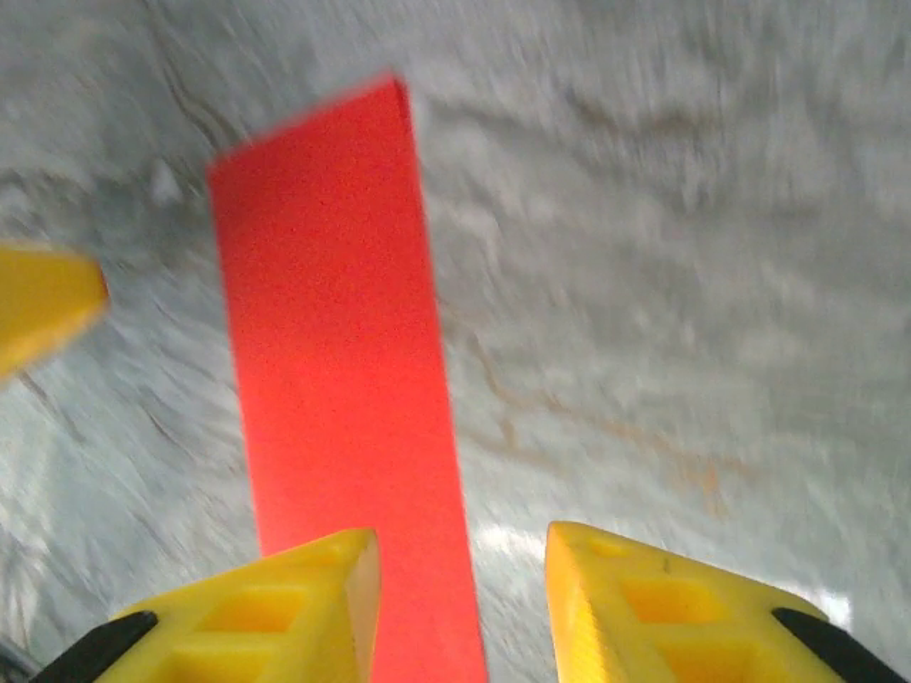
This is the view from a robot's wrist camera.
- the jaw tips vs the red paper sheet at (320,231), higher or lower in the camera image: lower
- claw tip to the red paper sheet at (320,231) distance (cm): 13
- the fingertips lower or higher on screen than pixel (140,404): lower
